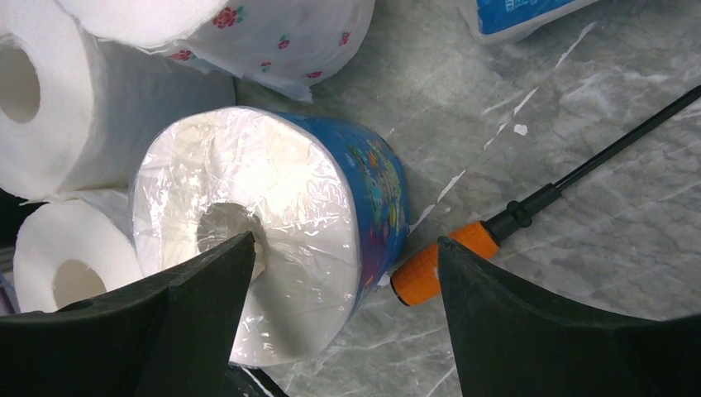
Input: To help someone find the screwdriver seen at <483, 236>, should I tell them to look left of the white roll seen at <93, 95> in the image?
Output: No
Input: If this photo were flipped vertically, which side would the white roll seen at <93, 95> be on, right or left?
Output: Left
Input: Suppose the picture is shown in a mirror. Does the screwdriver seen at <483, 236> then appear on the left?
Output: Yes
